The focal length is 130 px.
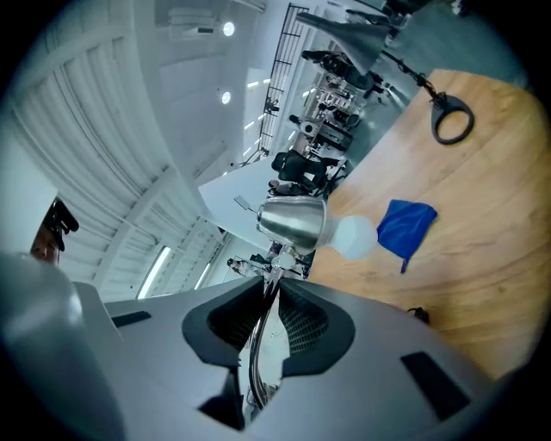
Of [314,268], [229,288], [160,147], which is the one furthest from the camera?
[160,147]

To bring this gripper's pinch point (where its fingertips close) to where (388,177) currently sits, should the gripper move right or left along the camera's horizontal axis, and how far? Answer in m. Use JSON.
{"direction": "right", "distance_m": 0.427}

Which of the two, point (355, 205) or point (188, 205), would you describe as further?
point (188, 205)

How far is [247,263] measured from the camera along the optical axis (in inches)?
113.73

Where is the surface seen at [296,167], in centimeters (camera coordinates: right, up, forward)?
(35.0, 79.7, 194.8)

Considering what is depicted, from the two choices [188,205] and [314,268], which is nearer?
[314,268]

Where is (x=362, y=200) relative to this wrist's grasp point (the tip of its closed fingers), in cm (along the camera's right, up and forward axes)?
(39.2, 13.3, 40.1)

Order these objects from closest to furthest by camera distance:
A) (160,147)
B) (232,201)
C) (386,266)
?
(386,266) → (160,147) → (232,201)

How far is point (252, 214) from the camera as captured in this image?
334.3cm

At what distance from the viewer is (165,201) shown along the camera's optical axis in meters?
1.937

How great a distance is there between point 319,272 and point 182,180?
7.741ft

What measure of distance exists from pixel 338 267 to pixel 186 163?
2374mm

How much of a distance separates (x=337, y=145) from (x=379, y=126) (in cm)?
110.1

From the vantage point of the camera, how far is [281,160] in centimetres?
194.5

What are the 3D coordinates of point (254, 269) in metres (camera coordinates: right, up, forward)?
(-0.455, -1.165, 2.862)

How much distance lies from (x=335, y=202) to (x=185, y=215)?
3101 millimetres

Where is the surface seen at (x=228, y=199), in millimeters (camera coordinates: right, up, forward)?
(-1219, 509, 3360)

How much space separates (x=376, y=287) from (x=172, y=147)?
2.273 m

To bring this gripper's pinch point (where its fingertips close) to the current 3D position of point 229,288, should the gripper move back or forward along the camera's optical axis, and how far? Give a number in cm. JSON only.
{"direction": "back", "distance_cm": 2.2}

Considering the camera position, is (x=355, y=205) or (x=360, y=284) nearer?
(x=360, y=284)

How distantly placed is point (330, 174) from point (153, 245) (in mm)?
3510

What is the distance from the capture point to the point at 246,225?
323.7 cm

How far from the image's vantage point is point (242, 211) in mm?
3310

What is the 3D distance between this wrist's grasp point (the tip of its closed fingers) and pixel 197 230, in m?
3.728

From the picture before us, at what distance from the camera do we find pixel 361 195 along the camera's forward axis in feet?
1.730

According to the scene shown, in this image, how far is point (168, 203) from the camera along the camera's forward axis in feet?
6.619

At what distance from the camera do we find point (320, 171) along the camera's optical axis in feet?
6.479
